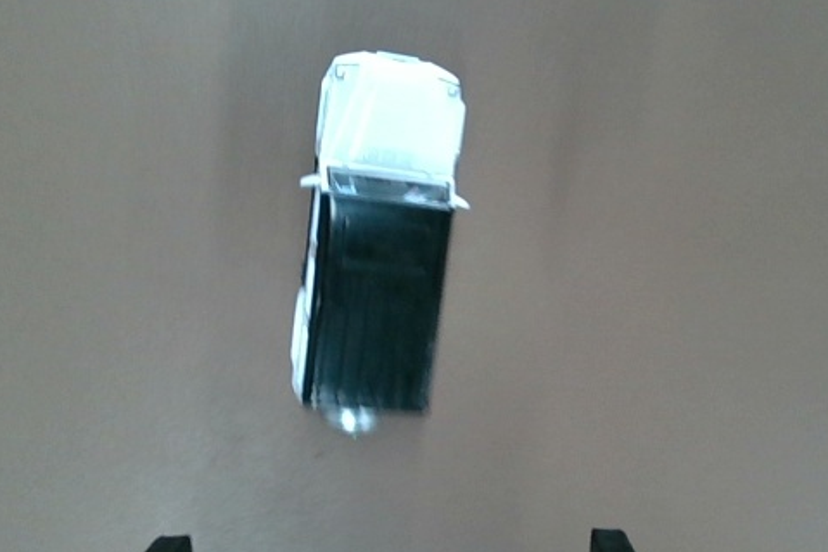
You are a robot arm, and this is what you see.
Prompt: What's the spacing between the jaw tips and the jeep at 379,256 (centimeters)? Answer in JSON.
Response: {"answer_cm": 8.6}

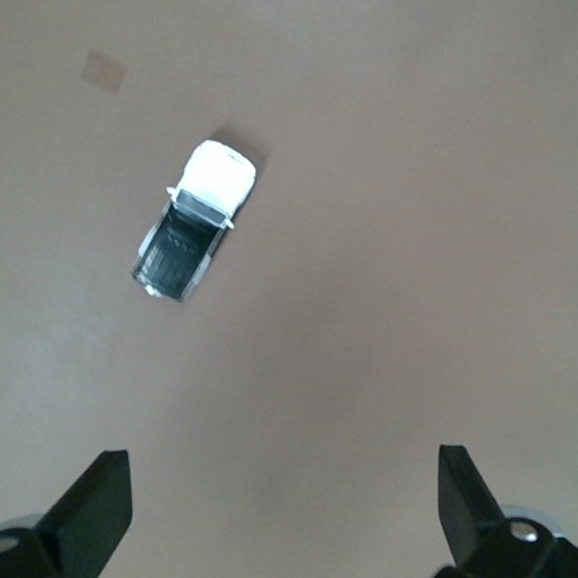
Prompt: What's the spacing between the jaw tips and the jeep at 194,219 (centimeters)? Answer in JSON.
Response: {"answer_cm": 27.6}

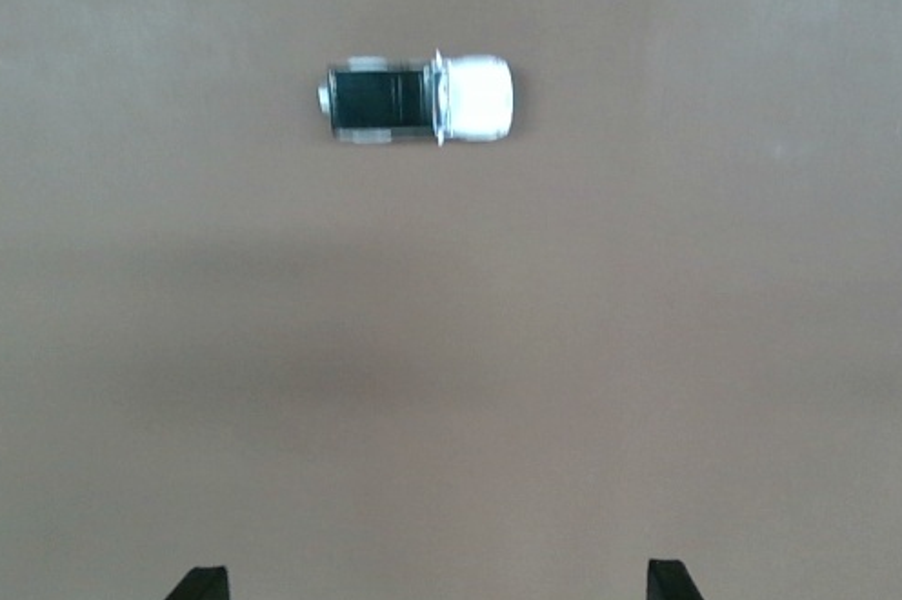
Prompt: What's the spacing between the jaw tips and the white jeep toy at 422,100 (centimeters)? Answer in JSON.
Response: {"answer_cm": 38.2}

